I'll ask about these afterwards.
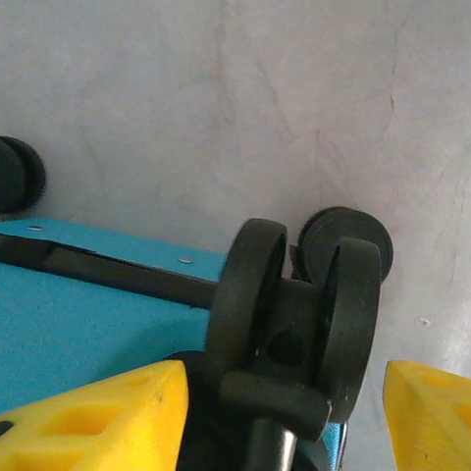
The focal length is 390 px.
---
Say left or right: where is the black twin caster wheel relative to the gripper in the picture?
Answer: left
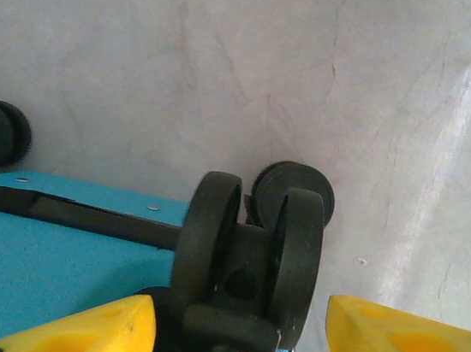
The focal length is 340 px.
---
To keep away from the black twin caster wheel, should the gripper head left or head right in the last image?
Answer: right
